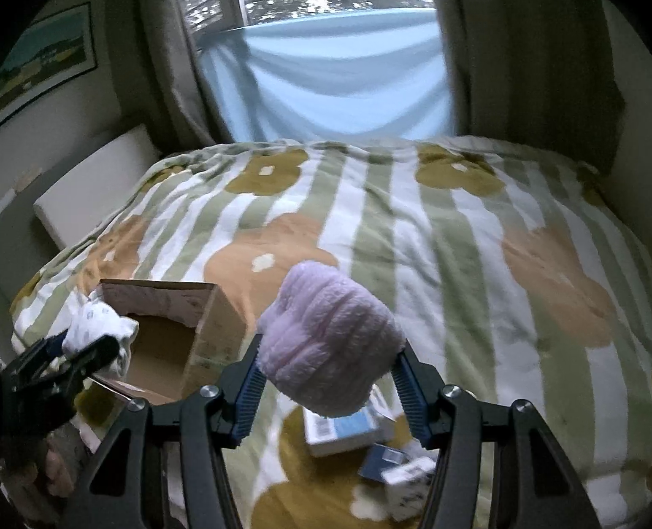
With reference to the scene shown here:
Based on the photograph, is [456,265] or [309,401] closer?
[309,401]

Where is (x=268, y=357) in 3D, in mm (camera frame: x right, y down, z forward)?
(-22, 36, 94)

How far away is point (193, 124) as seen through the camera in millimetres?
922

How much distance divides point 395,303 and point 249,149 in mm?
805

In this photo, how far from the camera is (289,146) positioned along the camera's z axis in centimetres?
80.7

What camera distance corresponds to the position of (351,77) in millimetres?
828

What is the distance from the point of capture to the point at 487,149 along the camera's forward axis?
0.633 meters

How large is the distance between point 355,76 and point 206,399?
3.608 ft

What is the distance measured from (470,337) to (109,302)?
0.623m

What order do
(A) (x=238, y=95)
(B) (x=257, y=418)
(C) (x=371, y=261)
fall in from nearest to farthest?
(B) (x=257, y=418) < (C) (x=371, y=261) < (A) (x=238, y=95)

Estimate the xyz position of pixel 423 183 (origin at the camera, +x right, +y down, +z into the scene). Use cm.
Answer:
(22.5, -19.1, 55.0)

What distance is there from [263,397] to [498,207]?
1.739ft

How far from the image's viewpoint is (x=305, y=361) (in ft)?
0.293

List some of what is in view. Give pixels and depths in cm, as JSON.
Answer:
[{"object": "rolled fluffy pink sock", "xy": [328, 337], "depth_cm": 9.2}, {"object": "dark blue packet", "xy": [382, 459], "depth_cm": 18.6}, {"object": "patterned white packet", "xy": [407, 489], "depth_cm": 14.9}]

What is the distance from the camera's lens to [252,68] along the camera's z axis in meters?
0.871

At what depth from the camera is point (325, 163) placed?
0.699m

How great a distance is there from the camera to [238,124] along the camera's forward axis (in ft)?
3.560
